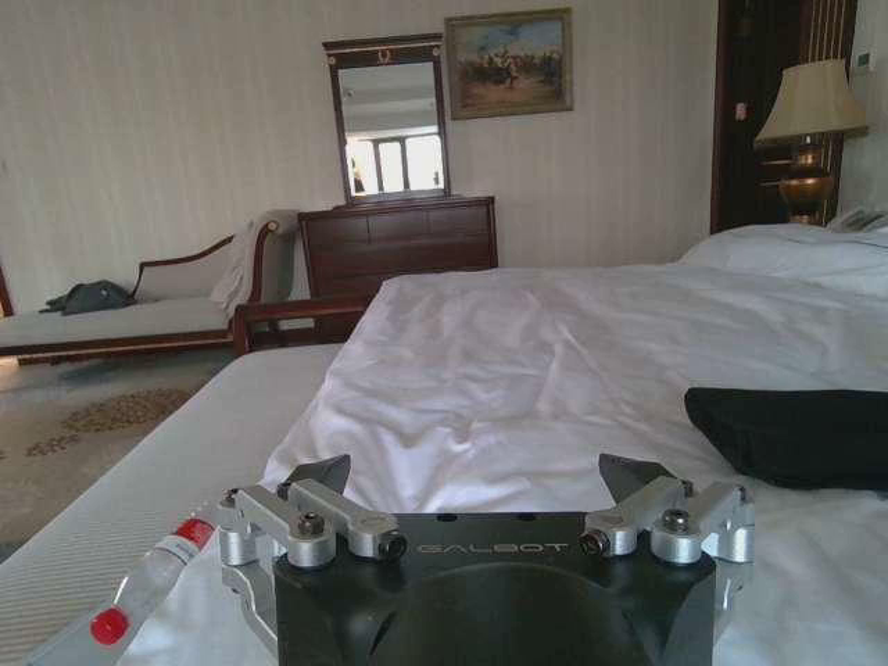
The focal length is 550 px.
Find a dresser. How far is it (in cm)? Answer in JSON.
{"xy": [358, 246], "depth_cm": 327.8}
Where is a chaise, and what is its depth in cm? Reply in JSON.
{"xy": [174, 315], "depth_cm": 308.4}
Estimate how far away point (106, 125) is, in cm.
348.7
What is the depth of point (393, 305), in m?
1.395
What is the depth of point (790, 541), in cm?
38.7
